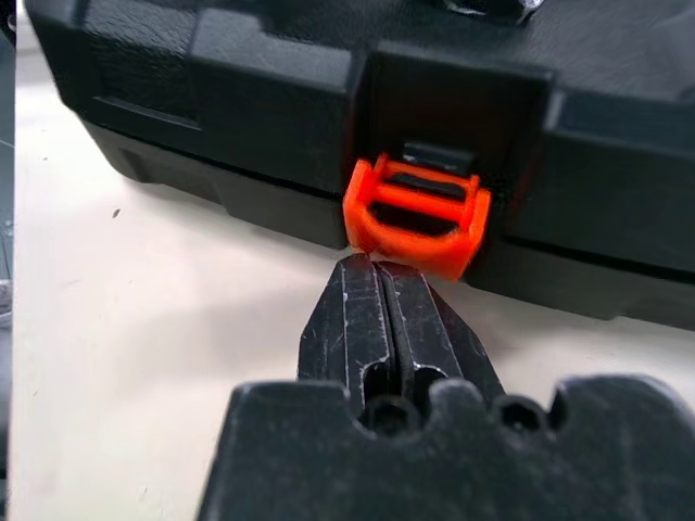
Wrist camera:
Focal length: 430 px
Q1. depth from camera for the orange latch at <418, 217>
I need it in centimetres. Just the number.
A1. 9.1

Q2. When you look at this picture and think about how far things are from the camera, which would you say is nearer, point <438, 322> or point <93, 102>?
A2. point <438, 322>

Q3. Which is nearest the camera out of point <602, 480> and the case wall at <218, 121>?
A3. point <602, 480>

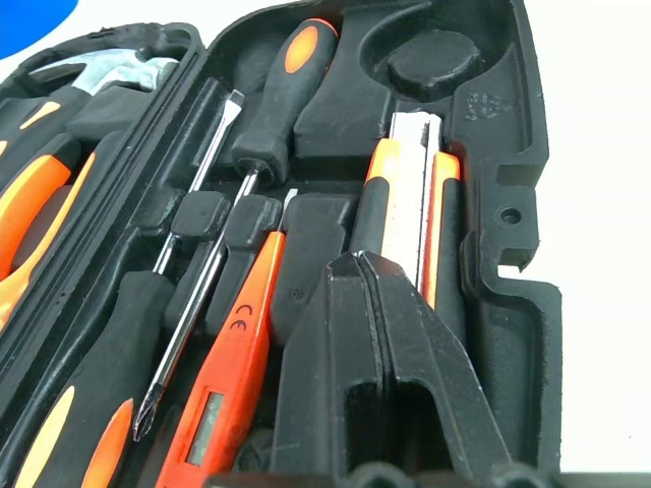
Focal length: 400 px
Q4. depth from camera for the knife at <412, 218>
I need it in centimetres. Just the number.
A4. 10.8

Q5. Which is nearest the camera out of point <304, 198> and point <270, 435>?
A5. point <270, 435>

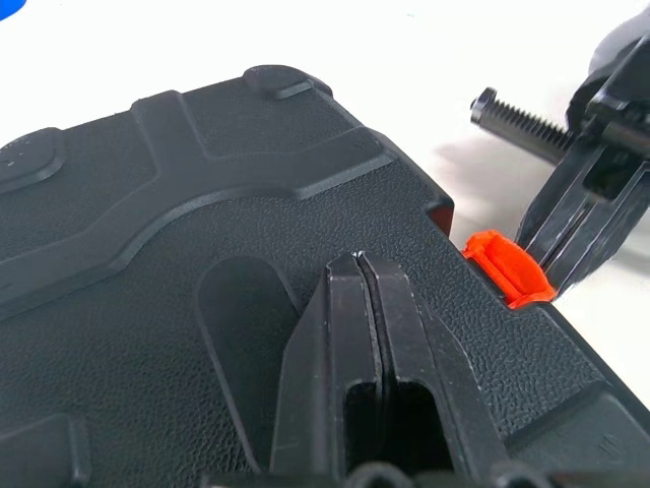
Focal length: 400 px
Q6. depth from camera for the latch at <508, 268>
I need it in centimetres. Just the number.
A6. 11.0

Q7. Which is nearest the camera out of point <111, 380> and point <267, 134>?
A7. point <111, 380>

